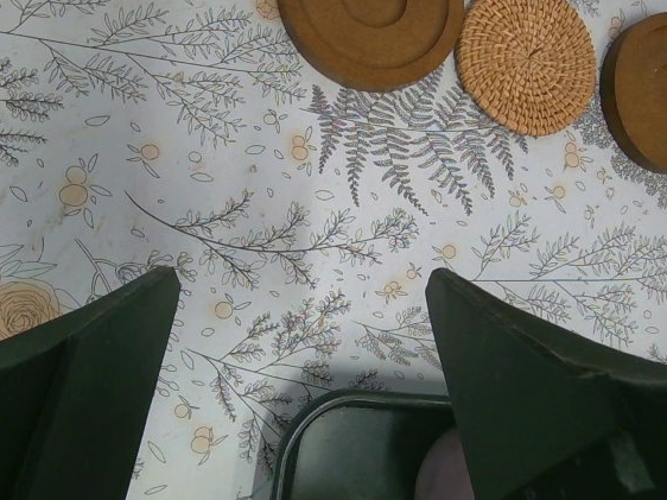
> Fingertips: closer than 10cm to the dark coaster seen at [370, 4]? Yes or no?
No
